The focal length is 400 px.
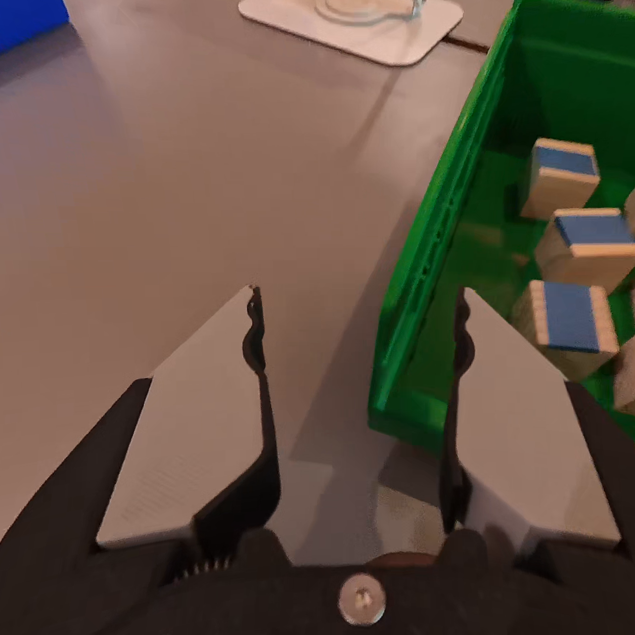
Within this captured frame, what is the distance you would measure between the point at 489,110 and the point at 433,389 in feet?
0.640

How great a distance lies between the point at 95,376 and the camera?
0.235 metres

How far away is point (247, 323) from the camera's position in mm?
112

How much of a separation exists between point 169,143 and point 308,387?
0.247 metres

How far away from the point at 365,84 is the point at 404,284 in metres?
0.328

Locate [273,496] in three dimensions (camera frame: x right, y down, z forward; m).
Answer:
(-0.008, 0.035, 0.078)

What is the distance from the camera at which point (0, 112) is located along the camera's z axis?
1.237ft

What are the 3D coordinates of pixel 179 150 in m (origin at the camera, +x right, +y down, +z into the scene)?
(-0.107, -0.135, 0.341)

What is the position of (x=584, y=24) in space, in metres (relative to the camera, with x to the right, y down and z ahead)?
(0.180, -0.195, 0.252)

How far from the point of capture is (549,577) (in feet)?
0.174

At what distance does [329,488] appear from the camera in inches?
7.63

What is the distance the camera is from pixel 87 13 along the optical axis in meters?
0.476

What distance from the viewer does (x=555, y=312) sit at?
0.190 meters

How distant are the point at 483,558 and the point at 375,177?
30.0 centimetres

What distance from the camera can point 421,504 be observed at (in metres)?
0.186

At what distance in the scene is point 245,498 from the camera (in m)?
0.069
